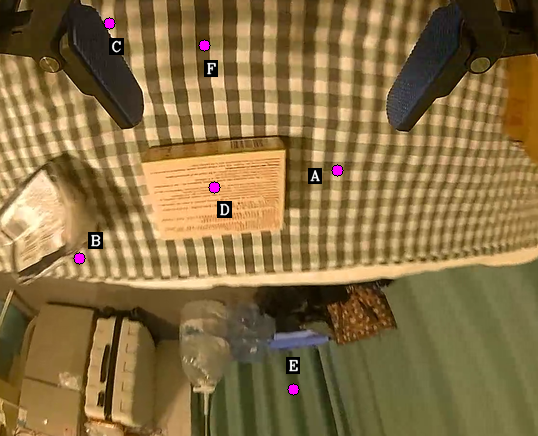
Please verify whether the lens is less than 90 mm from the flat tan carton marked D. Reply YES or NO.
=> NO
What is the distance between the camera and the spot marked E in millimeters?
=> 1594
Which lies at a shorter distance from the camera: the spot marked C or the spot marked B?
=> spot marked C
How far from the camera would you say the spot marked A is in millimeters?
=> 242
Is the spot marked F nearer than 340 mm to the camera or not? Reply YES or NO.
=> YES
